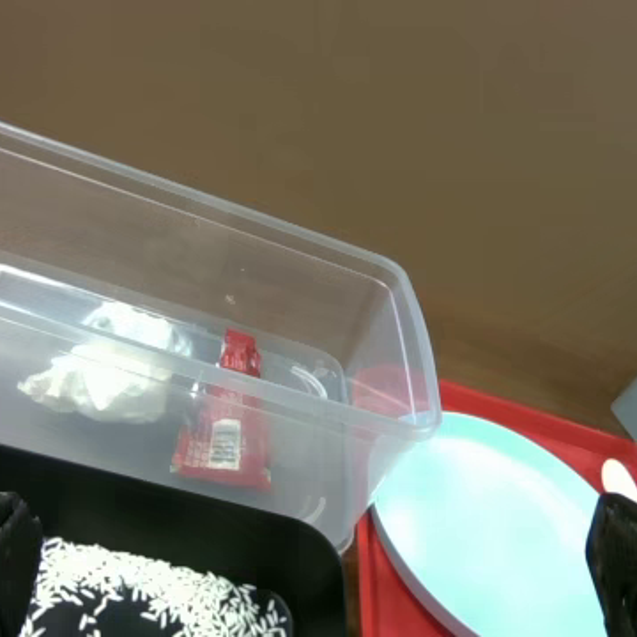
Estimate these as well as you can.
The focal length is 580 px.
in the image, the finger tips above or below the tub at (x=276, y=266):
below
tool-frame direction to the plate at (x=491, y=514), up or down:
down
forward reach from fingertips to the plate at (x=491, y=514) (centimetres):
20
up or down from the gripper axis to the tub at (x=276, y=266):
down
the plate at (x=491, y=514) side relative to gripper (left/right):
right
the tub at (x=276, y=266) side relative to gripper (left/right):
left
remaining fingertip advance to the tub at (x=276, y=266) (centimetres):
30
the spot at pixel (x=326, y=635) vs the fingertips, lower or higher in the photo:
lower
